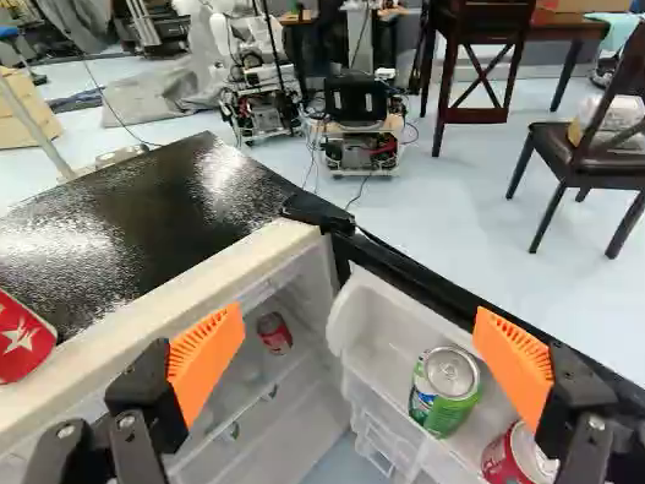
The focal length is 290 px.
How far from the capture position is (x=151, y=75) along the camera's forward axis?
3.837 meters

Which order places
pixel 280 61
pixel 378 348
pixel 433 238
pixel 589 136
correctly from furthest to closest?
pixel 280 61 → pixel 433 238 → pixel 589 136 → pixel 378 348

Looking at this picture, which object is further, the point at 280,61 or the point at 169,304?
the point at 280,61

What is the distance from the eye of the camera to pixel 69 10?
5851mm

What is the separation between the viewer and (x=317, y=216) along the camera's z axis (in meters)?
0.349

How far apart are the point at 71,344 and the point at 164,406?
0.236 meters

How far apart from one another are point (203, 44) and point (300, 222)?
2.992m

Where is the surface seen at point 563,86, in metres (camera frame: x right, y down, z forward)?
(1.918, -1.248, 2.103)

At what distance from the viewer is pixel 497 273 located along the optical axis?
119.5cm

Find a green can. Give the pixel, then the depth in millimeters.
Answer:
[444, 392], 251 millimeters

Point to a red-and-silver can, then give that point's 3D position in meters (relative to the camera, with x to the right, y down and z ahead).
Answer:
[520, 461], at (0.166, 0.185, 0.220)

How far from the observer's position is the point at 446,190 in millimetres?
1678

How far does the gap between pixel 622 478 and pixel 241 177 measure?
0.474m

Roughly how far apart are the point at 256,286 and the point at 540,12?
2274 millimetres

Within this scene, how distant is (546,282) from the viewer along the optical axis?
1122 mm

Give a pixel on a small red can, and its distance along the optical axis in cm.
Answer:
(273, 333), 62.3 cm

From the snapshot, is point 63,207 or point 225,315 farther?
point 63,207

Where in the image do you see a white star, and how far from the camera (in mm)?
(26, 337), 279 mm

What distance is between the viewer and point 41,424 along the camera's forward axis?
0.838ft

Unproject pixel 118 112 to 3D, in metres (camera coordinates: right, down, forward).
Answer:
(-1.989, -1.274, 3.156)

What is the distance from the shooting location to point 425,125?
91.98 inches
